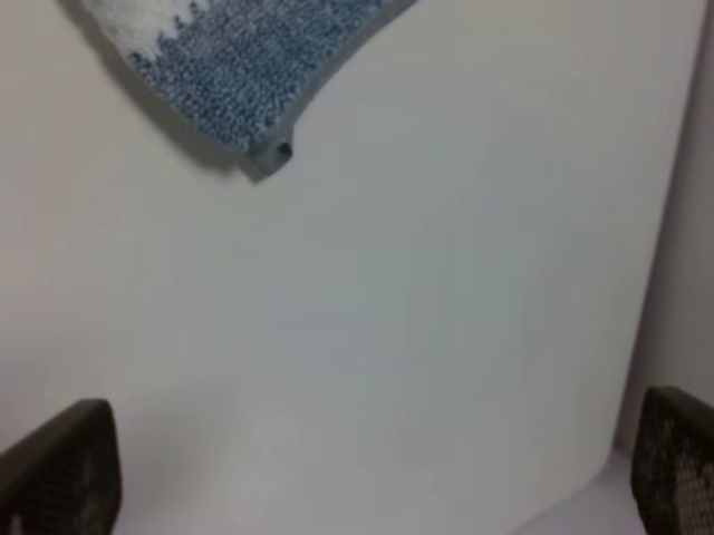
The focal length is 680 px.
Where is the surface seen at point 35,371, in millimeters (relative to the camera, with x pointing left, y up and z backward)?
(120, -38, -255)

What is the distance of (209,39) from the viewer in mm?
224

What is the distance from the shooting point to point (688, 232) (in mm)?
454

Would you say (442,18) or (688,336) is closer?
(442,18)

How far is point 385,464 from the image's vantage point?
0.397 m

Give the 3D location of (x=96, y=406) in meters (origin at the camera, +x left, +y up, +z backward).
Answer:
(0.040, -0.021, -0.103)

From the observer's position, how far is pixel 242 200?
27.2 centimetres

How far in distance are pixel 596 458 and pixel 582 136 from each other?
0.957 ft

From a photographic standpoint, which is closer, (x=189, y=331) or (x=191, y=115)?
(x=191, y=115)

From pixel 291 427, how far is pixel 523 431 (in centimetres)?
19.5

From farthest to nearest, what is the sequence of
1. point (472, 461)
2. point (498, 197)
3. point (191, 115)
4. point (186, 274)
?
point (472, 461)
point (498, 197)
point (186, 274)
point (191, 115)

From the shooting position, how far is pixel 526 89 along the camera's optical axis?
332mm

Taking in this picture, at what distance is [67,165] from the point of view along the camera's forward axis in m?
0.230

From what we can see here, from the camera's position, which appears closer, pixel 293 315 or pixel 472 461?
pixel 293 315

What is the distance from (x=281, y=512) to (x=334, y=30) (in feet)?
0.812

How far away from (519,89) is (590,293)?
16.6cm

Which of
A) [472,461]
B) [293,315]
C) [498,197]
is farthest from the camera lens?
[472,461]

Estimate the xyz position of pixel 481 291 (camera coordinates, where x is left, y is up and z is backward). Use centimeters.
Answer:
(-6.8, -1.2, -37.8)

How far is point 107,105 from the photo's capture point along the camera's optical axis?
0.753 ft

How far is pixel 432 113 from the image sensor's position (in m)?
0.306

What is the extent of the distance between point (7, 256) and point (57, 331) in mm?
35

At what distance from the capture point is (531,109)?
339mm

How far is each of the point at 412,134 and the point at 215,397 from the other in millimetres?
147
